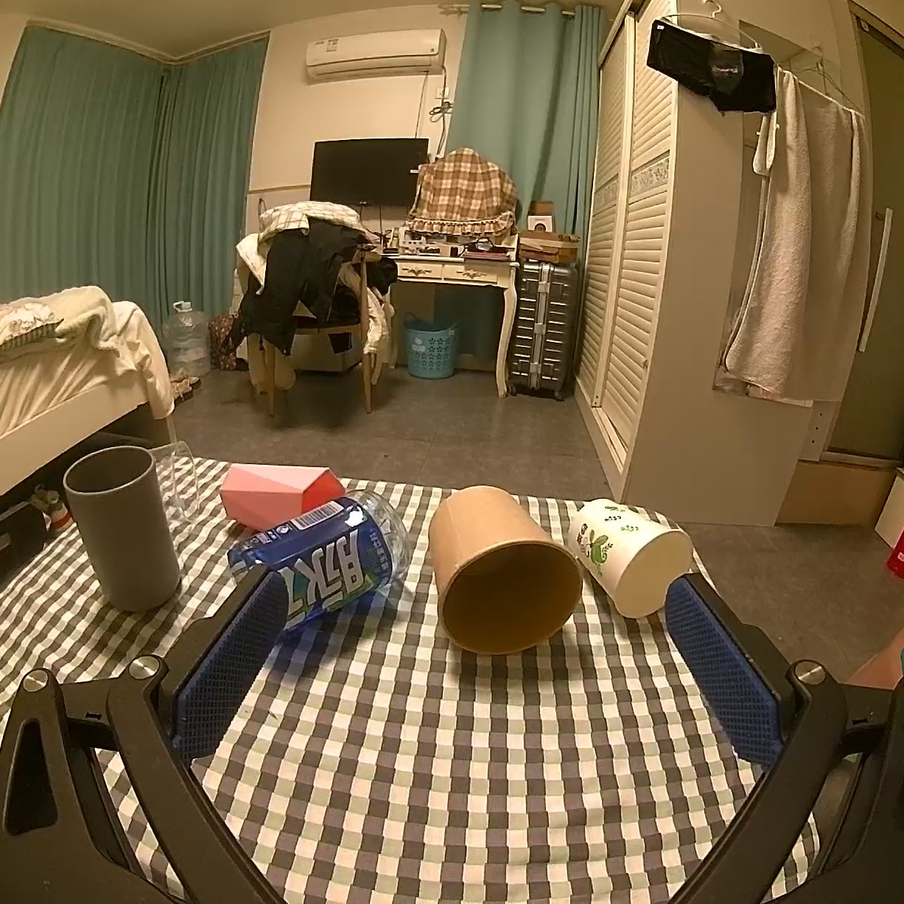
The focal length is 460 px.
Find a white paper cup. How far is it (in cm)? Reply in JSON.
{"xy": [632, 556], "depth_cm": 27.4}
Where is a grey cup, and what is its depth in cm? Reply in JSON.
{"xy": [137, 559], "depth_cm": 22.6}
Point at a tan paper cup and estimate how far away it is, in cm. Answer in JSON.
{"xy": [509, 586], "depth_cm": 30.8}
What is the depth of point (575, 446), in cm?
187.0
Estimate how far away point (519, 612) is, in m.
0.29
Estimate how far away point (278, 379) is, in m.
1.92
